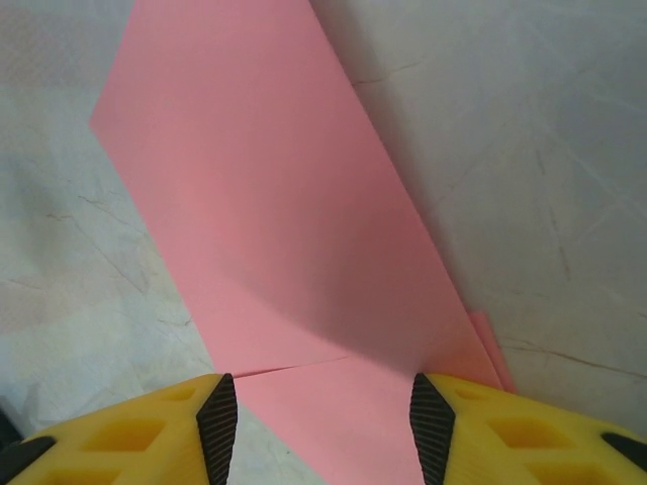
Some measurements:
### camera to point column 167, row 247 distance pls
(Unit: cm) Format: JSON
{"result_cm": 14.2}

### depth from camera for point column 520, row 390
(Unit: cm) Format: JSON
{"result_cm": 8.0}

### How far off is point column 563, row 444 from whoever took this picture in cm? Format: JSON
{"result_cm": 6.1}

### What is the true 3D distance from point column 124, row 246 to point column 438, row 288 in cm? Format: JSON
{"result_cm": 12.8}

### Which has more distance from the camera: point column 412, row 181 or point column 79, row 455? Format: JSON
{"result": "point column 412, row 181"}

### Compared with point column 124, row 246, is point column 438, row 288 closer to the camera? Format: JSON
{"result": true}

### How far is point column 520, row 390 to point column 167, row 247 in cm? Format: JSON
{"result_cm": 11.7}

